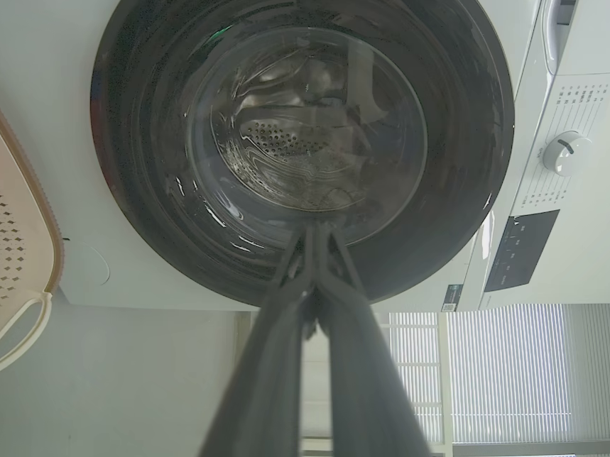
Q1. What is the distance between the camera and the spot at pixel (589,76)? Answer in cm.
A1. 36.6

Q2. What is the distance between the camera and the spot at pixel (131,98)? Answer in cm.
A2. 39.4

Q3. What is the distance between the camera and the spot at pixel (28,44)? Answer in cm.
A3. 40.4

Q4. What is the distance between the camera and the spot at pixel (273,109)? Answer in cm.
A4. 46.9

Q5. What is the distance between the camera and the spot at pixel (426,301)? Answer in cm.
A5. 58.6

